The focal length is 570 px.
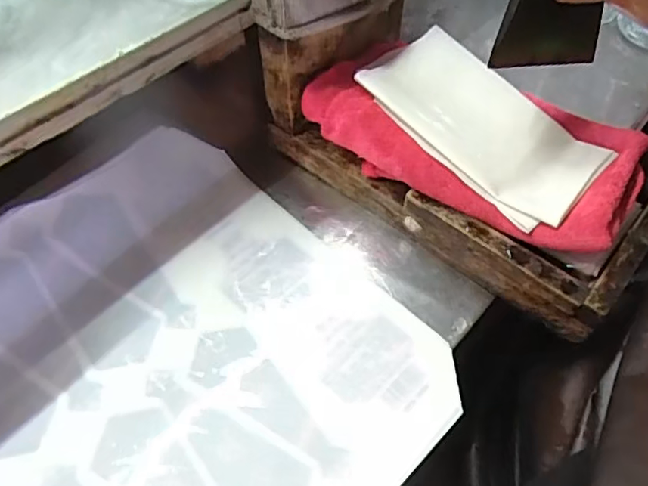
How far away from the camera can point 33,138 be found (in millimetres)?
279

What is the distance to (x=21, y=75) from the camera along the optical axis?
0.918 feet

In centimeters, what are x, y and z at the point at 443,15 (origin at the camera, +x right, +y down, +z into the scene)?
(11.3, -21.3, 52.6)

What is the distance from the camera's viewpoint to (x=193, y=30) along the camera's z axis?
0.313m

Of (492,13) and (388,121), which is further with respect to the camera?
(492,13)

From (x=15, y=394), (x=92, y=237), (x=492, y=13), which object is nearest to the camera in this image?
(x=15, y=394)

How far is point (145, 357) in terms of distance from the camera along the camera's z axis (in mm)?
322

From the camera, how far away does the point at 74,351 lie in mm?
324

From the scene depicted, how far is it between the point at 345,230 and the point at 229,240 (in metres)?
0.075

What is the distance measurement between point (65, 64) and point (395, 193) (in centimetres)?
19.0

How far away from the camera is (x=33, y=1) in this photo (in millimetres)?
304

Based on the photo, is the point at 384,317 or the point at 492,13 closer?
the point at 384,317

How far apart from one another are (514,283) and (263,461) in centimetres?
17.0

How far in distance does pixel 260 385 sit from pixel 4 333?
0.141 meters

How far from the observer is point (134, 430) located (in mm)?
299

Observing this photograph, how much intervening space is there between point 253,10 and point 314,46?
44 mm

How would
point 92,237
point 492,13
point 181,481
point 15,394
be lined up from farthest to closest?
point 492,13 → point 92,237 → point 15,394 → point 181,481

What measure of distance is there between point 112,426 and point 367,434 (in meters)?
0.130

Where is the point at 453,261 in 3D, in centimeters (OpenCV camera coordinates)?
(8.2, 1.2, 35.1)

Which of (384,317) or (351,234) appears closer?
(384,317)

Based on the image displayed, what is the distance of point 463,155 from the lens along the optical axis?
0.339 meters

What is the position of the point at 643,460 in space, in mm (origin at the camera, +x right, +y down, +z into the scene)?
(124, 85, 207)

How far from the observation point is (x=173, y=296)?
0.343 m
